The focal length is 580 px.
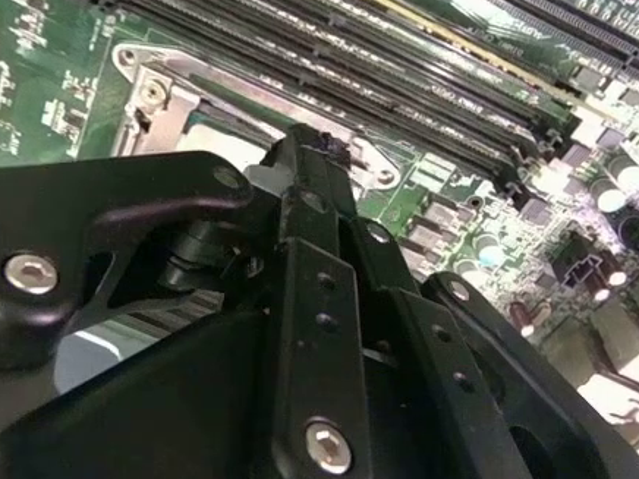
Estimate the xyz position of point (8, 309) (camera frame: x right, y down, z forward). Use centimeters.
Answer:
(-3.4, 0.8, 6.2)

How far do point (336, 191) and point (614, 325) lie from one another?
0.14 m

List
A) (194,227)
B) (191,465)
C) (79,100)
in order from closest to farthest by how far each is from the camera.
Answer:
(191,465)
(194,227)
(79,100)

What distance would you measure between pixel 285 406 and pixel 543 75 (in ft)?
0.48

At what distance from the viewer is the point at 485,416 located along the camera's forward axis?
8.2 cm

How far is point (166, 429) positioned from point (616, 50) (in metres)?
0.16

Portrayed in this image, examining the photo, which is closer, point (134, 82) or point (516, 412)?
point (516, 412)

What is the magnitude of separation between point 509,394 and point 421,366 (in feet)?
0.09

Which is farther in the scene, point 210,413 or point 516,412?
point 516,412

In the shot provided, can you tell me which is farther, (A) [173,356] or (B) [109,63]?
(B) [109,63]

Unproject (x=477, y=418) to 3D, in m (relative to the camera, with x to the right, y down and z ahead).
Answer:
(0.021, 0.024, 0.081)

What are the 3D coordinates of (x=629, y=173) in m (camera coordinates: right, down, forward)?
(0.095, -0.021, 0.186)

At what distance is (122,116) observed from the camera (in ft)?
0.61

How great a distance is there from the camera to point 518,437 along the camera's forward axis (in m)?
0.10

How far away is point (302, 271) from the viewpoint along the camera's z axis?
0.09m

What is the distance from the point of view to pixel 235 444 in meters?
0.07

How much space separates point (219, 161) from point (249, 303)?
0.03 meters

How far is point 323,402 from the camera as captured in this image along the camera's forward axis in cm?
7.0

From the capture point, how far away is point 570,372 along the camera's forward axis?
0.22 meters

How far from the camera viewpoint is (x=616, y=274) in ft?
0.67

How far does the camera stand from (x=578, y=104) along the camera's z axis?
0.17 meters

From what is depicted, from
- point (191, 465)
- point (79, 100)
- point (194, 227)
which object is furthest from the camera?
point (79, 100)
